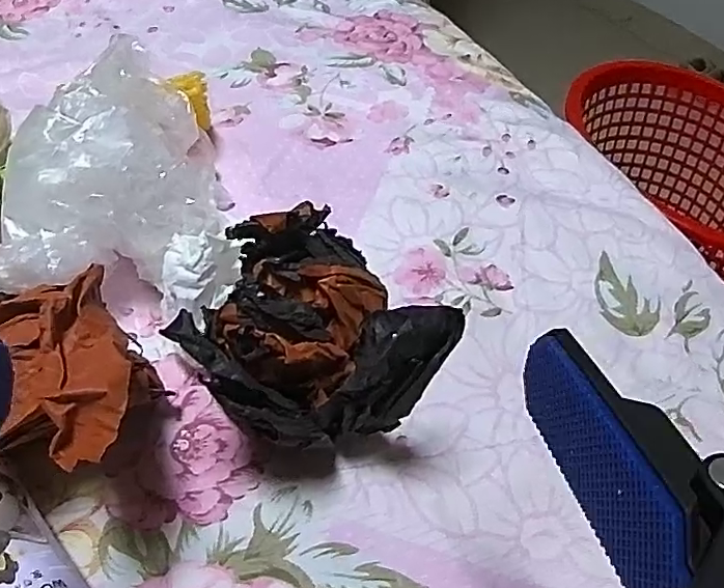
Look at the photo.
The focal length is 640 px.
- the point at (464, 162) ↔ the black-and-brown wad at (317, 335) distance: 16.4 cm.
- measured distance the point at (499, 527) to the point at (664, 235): 17.0 cm.
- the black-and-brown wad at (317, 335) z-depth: 19.0 cm.
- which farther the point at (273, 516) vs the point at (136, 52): The point at (136, 52).
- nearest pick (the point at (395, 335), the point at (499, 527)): The point at (395, 335).
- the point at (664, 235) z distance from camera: 29.1 cm.
